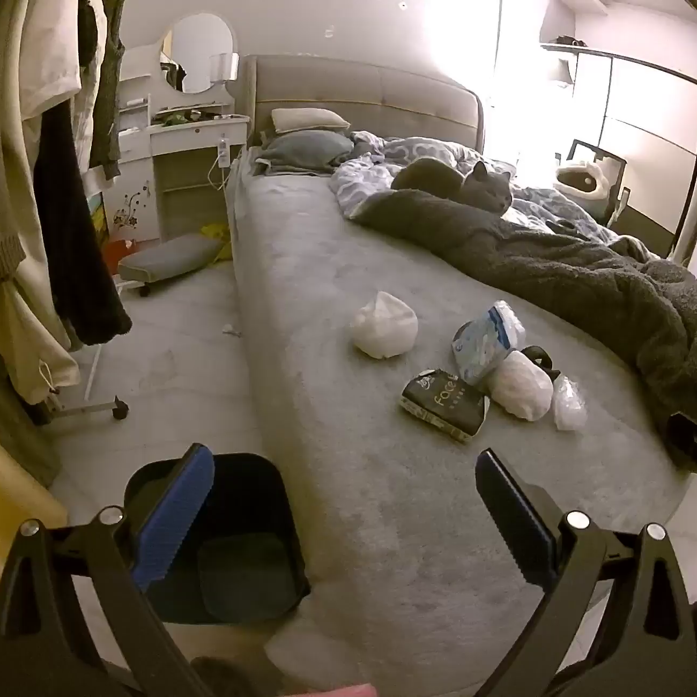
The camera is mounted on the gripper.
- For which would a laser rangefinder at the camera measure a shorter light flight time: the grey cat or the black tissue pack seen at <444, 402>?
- The black tissue pack.
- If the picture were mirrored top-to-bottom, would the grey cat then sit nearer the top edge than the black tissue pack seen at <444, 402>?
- No.
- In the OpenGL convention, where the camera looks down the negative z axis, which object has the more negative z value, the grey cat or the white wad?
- The grey cat.
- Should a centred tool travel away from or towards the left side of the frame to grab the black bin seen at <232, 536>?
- Towards.
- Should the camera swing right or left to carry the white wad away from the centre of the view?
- Left.
